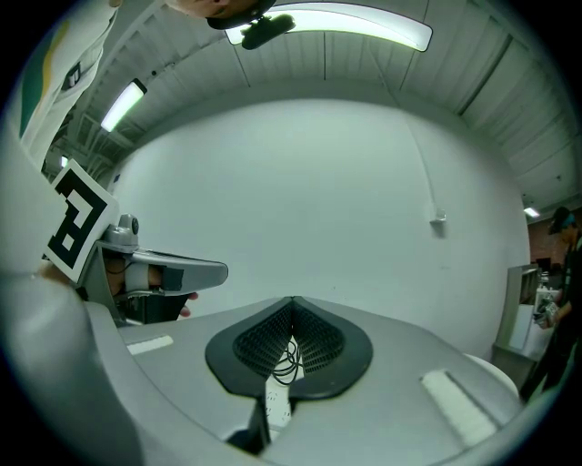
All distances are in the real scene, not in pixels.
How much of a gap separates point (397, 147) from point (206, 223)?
3.818ft

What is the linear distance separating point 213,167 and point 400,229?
1097mm

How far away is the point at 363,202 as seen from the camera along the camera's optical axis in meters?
0.578

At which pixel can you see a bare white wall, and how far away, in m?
(318,199), 0.610 m

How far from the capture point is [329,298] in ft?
1.703

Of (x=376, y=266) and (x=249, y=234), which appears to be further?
(x=249, y=234)

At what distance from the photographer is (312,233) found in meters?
0.583

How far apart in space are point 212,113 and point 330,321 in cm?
162.4

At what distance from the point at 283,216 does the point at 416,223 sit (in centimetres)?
64.0

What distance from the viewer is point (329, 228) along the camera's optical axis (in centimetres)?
57.7

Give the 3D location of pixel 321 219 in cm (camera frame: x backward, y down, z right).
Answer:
(-59.0, -4.6, 12.6)

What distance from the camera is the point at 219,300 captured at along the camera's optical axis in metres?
0.578

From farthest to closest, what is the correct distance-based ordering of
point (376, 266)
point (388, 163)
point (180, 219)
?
point (180, 219) → point (388, 163) → point (376, 266)

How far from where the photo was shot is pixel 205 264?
10.5 cm

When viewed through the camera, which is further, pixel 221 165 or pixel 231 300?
pixel 221 165

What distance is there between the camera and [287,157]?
68.4 centimetres

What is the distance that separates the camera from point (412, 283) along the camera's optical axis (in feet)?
1.549

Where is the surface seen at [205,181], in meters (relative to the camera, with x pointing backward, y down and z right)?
(-0.744, -0.303, -0.545)
